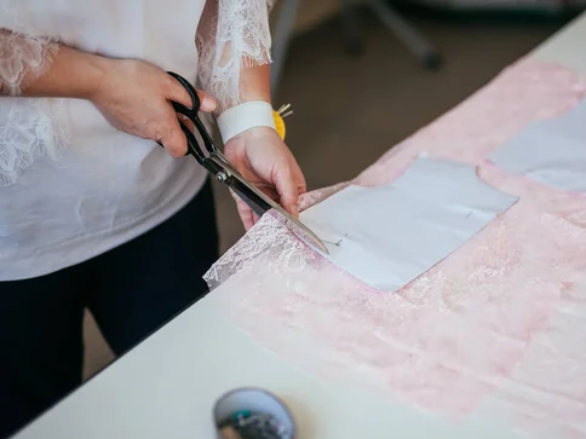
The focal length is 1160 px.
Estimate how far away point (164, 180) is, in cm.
120.0
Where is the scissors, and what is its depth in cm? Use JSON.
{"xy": [228, 169], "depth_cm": 111.0}
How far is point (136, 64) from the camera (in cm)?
108.9
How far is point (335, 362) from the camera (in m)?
1.060
